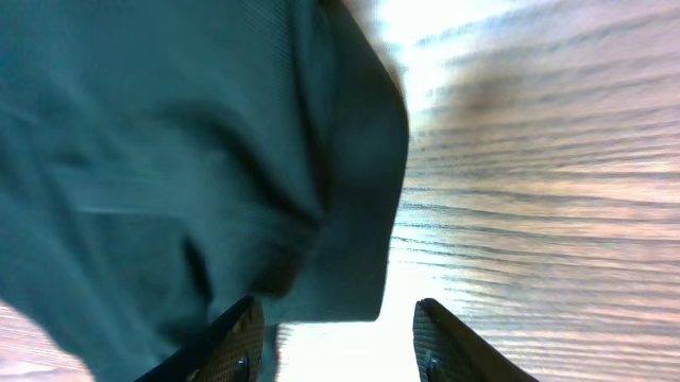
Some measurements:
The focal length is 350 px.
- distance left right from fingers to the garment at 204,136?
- 6.1 cm left
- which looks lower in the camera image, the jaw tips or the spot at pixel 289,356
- The spot at pixel 289,356
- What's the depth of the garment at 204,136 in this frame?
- Approximately 15.9 cm
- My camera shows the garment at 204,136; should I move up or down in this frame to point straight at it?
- Up
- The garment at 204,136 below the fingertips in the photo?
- No
